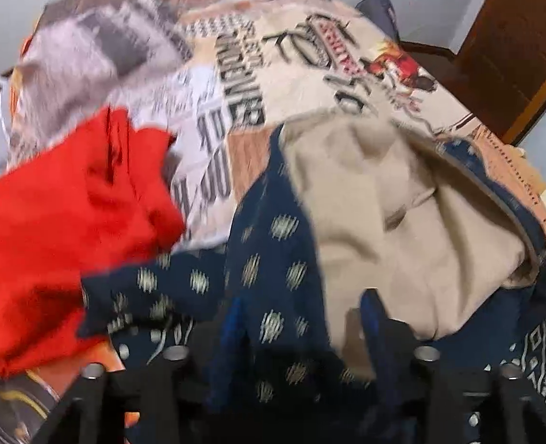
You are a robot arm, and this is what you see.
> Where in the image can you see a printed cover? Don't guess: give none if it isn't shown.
<253, 70>
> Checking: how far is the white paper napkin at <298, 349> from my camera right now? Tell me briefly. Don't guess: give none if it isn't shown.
none
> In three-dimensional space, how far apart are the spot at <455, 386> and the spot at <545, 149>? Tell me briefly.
Roughly 129.9 centimetres in a straight line.
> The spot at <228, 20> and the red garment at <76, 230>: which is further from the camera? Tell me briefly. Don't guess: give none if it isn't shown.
Probably the spot at <228, 20>.
